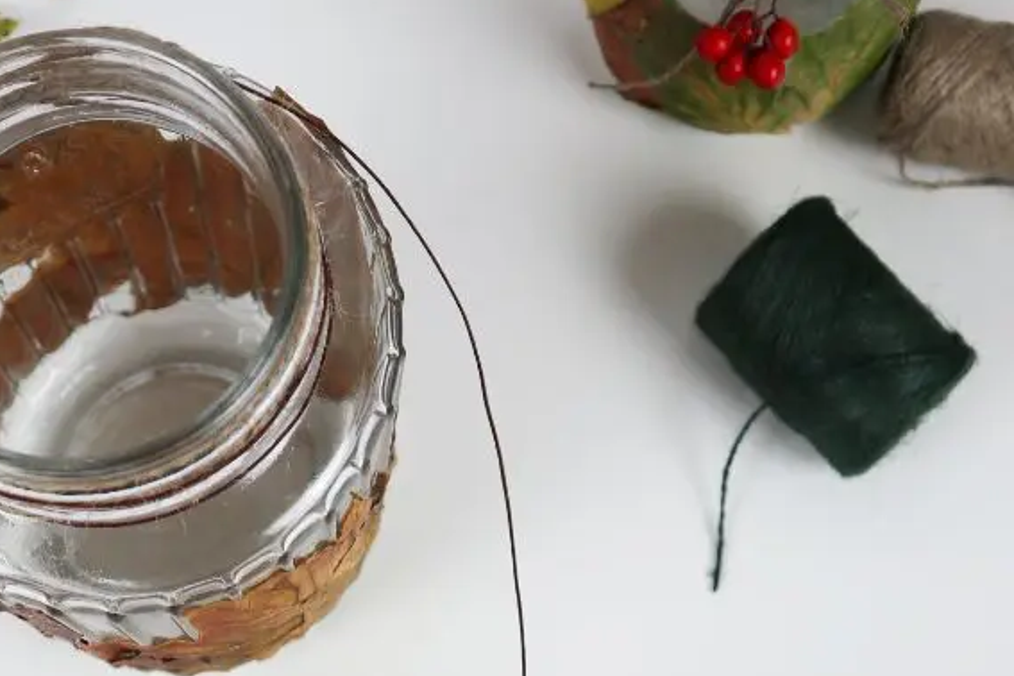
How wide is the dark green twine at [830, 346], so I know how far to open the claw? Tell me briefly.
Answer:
I'd put it at 5.0 centimetres.
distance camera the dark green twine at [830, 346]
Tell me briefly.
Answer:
Approximately 61.4 centimetres.
